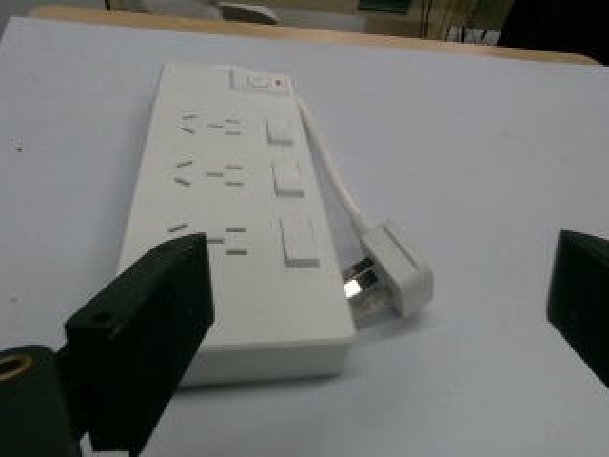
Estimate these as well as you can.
From the camera's point of view, is the surface at (273, 336) or the surface at (176, 307) farther away?
Answer:
the surface at (273, 336)
Which lies at a shorter distance from the camera: the surface at (189, 377) or the surface at (275, 237)?
Answer:
the surface at (189, 377)
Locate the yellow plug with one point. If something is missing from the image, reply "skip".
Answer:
skip
Point to any strip, then give the depth in centimeters. If something is missing from the image, reply "skip".
Answer:
(238, 200), 19.4 cm
Find a plug. Give the pixel, then the depth in centimeters. If something is missing from the image, reply "skip".
Answer:
(396, 277), 16.7 cm
